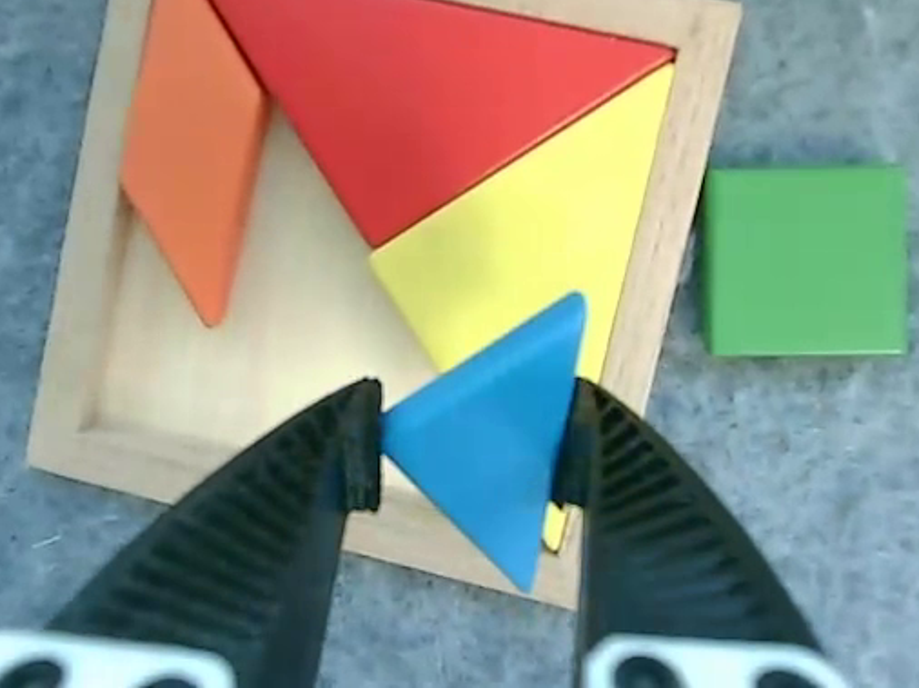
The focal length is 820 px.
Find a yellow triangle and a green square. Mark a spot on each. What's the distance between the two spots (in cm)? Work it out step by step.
Yellow triangle: pixel (540, 244), depth ~ 15.8 cm
Green square: pixel (803, 262), depth ~ 15.3 cm
Gap in the image plane ~ 4.8 cm
Depth gap = 15.8 - 15.3 = 0.5 cm
Total distance = sqrt(gap in the image plane**2 + depth gap**2) = sqrt(4.8**2 + 0.5**2) = 4.8 cm
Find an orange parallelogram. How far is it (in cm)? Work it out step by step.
Pixel: (195, 151)
Opposite edges: (127, 122), (260, 151)
Size in pixels = sqrt((260 - 127)**2 + (151 - 122)**2) = 136 px
Real size ~ 2.7 cm
Depth = focal length * real size / size in pixels = 820 * 2.7 / 136 = 16.3 cm
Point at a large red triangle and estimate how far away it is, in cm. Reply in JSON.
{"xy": [422, 89], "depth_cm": 15.8}
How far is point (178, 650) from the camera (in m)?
0.075
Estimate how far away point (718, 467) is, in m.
0.167
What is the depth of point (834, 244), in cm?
15.2
